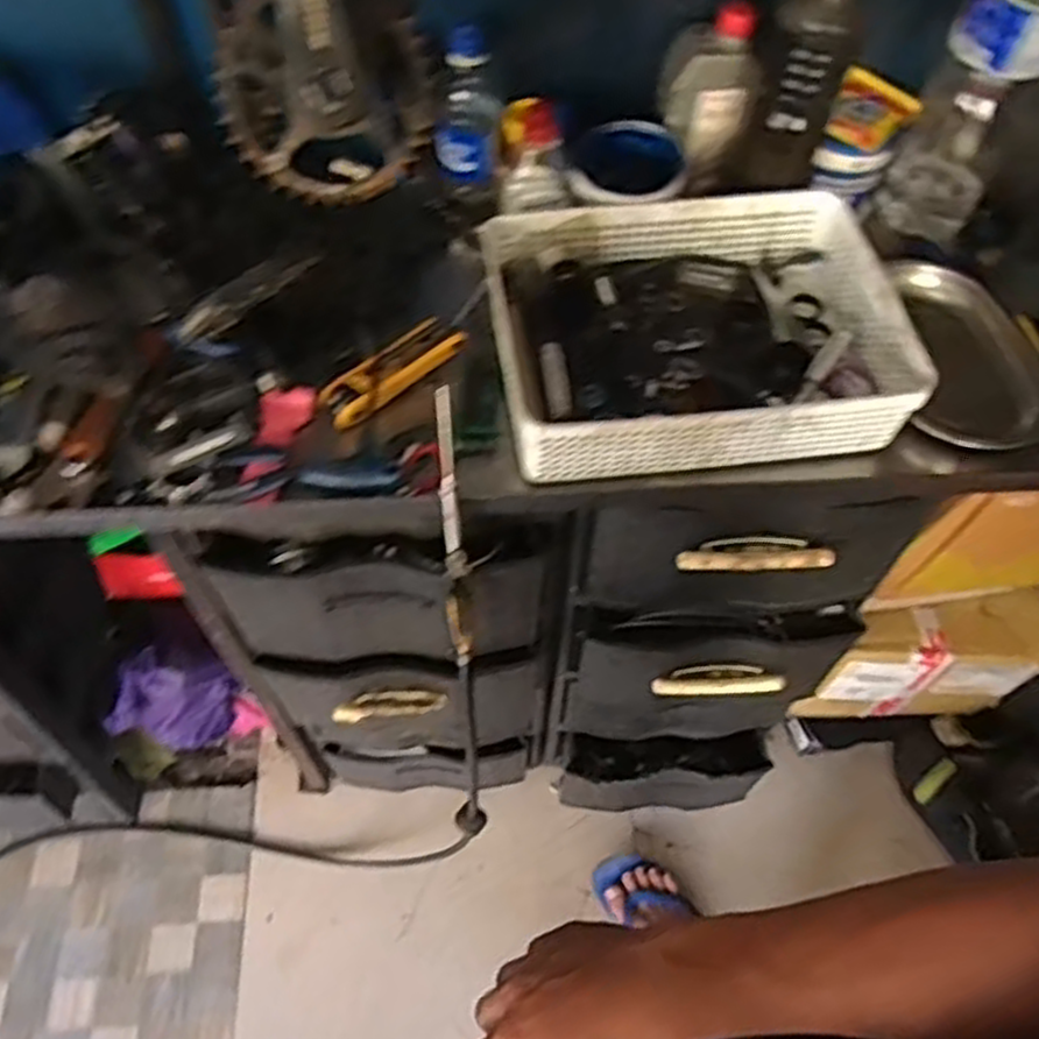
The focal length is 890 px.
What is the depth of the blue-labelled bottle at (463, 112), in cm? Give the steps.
Endpoints: (473, 24), (462, 218)
True span ≈ 18.8 cm
Apparent span = √((473 − 462)² + (218 − 24)²) = 194 px
Distance from the camera = focal length × true span / apparent span = 890 × 18.8 / 194 = 86.2 cm
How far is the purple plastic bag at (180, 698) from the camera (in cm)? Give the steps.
Endpoints: (105, 719), (234, 719)
True span ≈ 19.0 cm
Apparent span = 234 − 105 = 129 px
Distance from the camera = focal length × true span / apparent span = 890 × 19.0 / 129 = 131.1 cm
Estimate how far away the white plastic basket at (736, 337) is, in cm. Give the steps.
Endpoints: (499, 360), (910, 316)
True span ≈ 35.9 cm
Apparent span = √((910 − 499)² + (360 − 316)²) = 413 px
Distance from the camera = focal length × true span / apparent span = 890 × 35.9 / 413 = 77.4 cm
